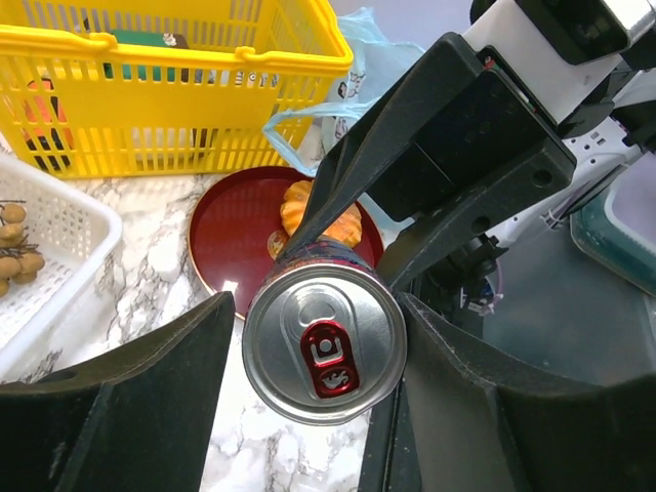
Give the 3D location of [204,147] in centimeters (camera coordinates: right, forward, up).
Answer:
(-18.9, 59.9, 15.5)

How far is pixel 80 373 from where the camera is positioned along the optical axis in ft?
0.248

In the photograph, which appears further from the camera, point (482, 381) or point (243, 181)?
point (243, 181)

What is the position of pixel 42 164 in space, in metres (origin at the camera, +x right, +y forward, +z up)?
(-0.388, 0.535, 0.116)

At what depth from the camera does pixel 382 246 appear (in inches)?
25.82

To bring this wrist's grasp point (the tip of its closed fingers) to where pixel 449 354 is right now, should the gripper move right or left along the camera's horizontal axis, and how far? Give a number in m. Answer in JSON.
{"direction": "right", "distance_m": 0.033}

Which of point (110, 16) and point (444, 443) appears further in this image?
point (110, 16)

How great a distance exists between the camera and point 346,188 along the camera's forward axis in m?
0.183

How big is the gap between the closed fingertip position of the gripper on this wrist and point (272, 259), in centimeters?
46.1

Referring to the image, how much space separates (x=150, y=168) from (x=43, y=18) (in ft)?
0.967

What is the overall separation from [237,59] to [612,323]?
78.8cm

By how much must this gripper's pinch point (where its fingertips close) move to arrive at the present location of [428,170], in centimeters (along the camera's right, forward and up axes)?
(5.8, 6.1, 6.1)

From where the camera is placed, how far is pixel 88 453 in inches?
2.40

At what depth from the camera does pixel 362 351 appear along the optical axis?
122 millimetres

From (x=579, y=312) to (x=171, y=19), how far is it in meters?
0.898

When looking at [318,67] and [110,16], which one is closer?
[318,67]

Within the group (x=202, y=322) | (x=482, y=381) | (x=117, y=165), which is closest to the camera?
(x=482, y=381)

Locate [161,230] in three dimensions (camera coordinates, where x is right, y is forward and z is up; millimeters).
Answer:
(-244, 577, 30)

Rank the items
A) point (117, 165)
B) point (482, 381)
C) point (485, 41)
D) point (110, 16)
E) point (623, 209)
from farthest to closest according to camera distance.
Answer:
point (623, 209), point (110, 16), point (117, 165), point (485, 41), point (482, 381)

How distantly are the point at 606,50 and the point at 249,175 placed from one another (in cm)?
56.9

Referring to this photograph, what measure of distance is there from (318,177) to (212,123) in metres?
0.387

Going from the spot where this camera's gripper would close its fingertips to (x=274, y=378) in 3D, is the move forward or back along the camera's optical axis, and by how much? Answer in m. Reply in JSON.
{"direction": "back", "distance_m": 0.026}

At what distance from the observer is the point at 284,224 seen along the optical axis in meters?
0.618

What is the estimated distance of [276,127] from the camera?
59.8 centimetres

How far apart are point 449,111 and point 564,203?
1.343 feet

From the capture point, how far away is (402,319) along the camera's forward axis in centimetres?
12.2

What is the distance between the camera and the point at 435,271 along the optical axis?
65.0 centimetres
